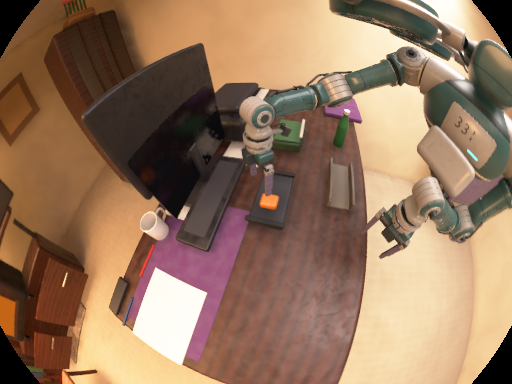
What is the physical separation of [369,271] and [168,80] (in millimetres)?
1637

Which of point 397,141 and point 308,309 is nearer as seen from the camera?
point 308,309

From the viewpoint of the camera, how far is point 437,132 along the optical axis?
0.627 feet

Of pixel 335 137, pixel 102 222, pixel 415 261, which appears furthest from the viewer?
pixel 102 222

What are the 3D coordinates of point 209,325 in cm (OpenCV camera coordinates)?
(-14.0, 40.2, 40.3)

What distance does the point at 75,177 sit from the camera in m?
1.638

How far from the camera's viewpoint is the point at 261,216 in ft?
1.871

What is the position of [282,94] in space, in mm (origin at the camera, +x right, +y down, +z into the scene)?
(57, -209, 330)

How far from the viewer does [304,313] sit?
0.408 metres

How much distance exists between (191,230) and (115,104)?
0.449 metres

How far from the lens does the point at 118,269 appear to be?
122.1cm

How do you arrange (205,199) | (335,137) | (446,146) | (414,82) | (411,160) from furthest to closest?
(411,160) > (335,137) > (205,199) > (414,82) > (446,146)

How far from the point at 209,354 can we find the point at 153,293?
10.94 inches

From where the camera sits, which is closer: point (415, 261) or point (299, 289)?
point (299, 289)

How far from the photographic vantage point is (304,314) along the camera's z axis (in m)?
0.406

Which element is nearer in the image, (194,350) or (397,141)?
(194,350)

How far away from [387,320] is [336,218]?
3.908 feet

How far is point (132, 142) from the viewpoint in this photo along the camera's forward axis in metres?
0.320

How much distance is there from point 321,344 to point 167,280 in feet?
1.744

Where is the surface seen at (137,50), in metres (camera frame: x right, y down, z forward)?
(-1.243, -1.484, 1.082)

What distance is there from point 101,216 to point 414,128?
3.575 m

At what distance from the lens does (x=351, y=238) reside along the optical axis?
0.523 m

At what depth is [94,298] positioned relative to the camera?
1010 mm
